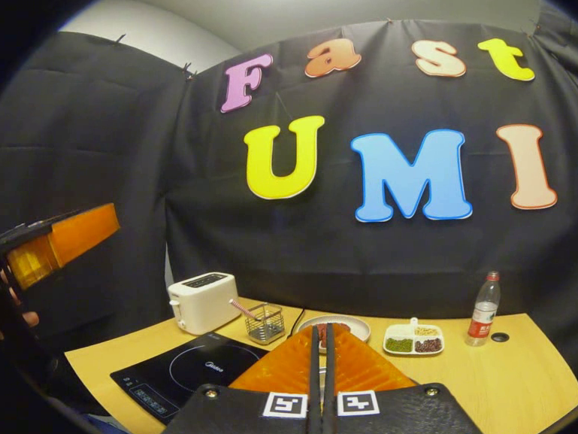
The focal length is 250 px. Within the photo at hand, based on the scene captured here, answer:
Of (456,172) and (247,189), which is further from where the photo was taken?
(247,189)

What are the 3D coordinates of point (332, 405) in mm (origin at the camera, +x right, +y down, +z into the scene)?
(12, 73, 58)

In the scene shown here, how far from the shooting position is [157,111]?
1069mm

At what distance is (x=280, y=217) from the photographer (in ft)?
2.799

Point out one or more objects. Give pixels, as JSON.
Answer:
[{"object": "bench", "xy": [512, 386]}]

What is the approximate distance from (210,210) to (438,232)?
87.0cm

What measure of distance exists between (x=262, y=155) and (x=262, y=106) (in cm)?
26.3

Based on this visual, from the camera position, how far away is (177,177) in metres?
1.100

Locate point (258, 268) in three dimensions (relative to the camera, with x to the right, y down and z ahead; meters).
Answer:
(-0.120, 0.218, 0.898)

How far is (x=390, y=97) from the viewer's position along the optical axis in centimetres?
67.5

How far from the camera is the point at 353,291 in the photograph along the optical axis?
721 millimetres

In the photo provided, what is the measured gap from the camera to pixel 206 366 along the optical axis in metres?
0.391

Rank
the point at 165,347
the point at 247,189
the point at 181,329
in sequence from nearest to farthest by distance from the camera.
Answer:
the point at 165,347 < the point at 181,329 < the point at 247,189

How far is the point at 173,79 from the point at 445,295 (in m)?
1.716

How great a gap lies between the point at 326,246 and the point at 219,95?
949mm

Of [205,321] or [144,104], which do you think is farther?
[144,104]

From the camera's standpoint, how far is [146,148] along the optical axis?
1.056 metres

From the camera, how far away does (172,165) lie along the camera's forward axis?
1.123 m
